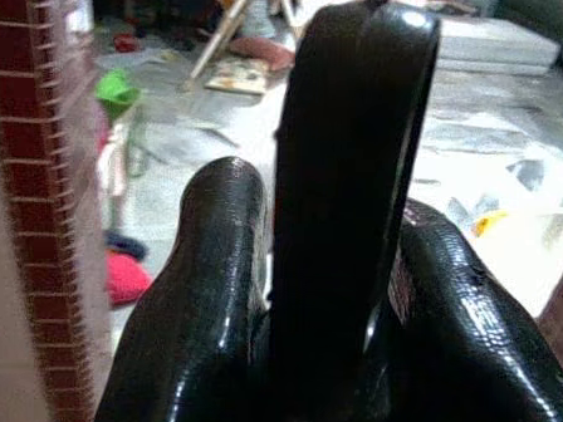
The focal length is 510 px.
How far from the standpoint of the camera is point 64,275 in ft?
2.140

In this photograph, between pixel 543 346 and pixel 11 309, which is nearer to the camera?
pixel 543 346

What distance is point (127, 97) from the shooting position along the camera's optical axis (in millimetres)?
1109

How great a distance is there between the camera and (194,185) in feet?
0.301

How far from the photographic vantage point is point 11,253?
0.631m

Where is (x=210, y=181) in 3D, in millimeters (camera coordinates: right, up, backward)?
(-12, 5, -87)

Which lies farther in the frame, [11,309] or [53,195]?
[11,309]

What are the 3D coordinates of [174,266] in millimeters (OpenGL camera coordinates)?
(-14, -7, -68)

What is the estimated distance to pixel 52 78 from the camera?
0.504 metres

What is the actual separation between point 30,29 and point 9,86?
66 millimetres

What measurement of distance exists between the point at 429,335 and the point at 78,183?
656 mm

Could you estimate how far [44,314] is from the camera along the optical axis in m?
0.694

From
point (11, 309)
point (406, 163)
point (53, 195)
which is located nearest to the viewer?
point (406, 163)

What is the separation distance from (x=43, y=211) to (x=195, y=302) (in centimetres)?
58.9

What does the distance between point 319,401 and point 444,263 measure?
0.024 meters

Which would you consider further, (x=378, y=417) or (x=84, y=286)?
(x=84, y=286)

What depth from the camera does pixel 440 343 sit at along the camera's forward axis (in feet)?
0.198

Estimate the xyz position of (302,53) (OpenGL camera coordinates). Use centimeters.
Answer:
(0.2, 1.9, -6.0)

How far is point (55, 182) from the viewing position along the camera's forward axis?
56.9 centimetres

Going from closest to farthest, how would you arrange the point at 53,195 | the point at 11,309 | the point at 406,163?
1. the point at 406,163
2. the point at 53,195
3. the point at 11,309

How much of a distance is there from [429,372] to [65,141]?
1.889 ft

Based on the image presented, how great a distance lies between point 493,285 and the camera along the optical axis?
0.214 feet
